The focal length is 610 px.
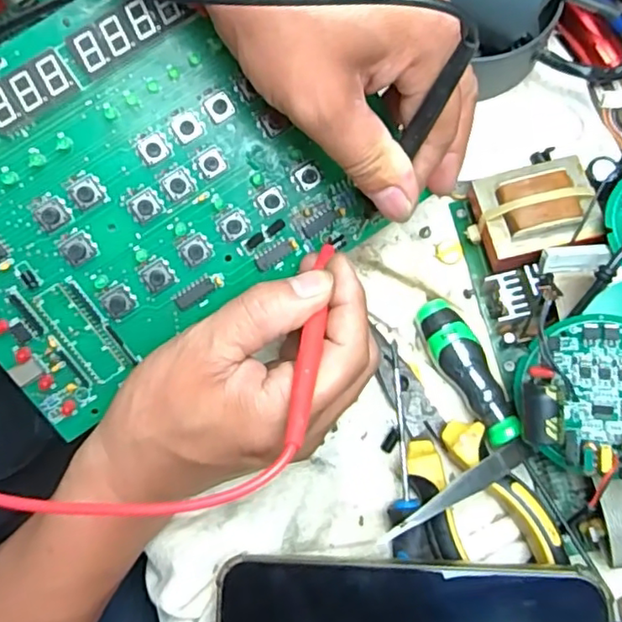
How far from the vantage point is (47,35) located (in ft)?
0.839

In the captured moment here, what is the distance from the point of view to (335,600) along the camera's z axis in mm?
265

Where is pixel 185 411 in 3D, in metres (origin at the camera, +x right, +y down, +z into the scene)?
(-0.050, 0.040, 0.244)

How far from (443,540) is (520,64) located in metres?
0.262

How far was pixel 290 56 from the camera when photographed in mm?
207

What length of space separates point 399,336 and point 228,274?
9.8cm

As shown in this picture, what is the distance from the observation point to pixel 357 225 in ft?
0.992

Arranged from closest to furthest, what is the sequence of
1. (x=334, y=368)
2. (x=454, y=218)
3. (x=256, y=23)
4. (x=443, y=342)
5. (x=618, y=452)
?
(x=256, y=23)
(x=334, y=368)
(x=618, y=452)
(x=443, y=342)
(x=454, y=218)

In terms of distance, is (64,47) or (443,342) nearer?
(64,47)

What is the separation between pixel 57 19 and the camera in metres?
0.255

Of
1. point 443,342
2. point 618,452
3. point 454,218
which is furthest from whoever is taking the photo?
point 454,218

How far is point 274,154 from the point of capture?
0.287 m

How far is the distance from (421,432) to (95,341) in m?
0.164

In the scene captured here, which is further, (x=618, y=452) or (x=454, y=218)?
(x=454, y=218)

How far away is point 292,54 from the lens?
0.678 feet

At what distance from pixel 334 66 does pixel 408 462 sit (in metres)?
0.181

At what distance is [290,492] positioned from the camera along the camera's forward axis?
0.299 meters

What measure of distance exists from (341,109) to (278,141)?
0.072 m

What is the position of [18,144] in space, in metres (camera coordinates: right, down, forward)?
(-0.129, -0.073, 0.264)

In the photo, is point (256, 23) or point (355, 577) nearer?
point (256, 23)

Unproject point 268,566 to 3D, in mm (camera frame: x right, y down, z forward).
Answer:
(-19, 111, 271)

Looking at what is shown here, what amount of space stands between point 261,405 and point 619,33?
307 millimetres

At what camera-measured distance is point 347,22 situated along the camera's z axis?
0.201 m
